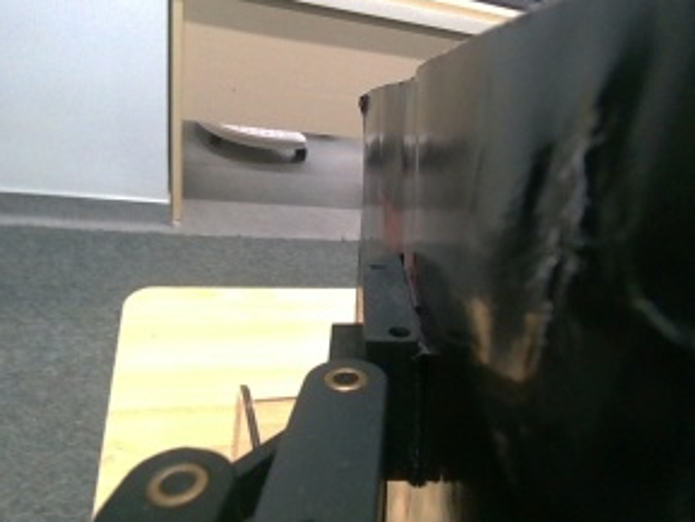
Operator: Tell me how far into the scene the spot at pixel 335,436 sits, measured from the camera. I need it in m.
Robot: 0.06 m
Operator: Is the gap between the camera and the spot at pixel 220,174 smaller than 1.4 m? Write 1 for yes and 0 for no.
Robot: 0
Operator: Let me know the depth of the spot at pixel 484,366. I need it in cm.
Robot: 7 cm
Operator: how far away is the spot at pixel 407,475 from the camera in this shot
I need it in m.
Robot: 0.09 m
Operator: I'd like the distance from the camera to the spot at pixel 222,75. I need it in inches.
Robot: 55 in
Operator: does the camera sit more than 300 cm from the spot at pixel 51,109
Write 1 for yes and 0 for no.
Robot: 0
